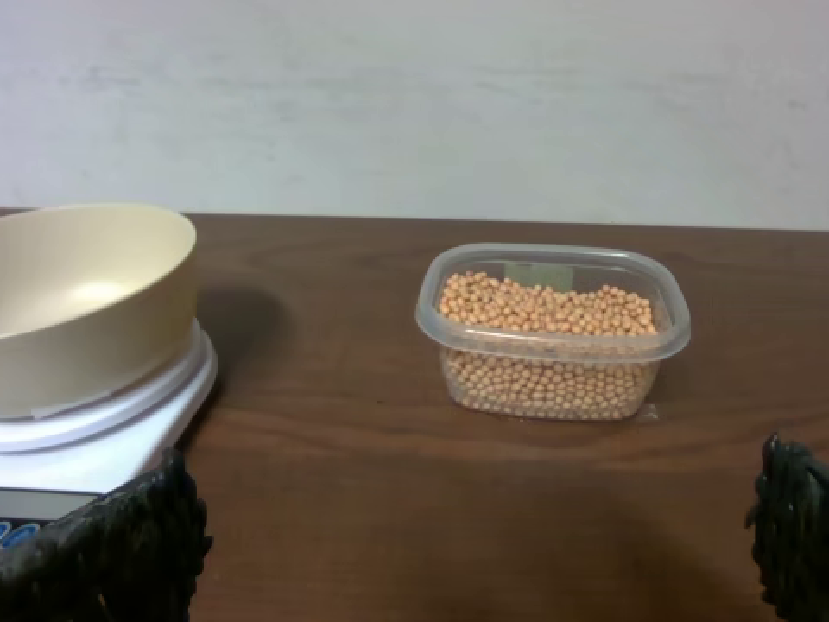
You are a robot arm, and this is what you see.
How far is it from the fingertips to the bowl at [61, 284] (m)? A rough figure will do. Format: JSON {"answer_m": 0.39}
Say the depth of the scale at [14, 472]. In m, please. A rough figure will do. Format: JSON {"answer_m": 0.28}
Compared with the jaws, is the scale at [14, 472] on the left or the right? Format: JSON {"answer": "left"}
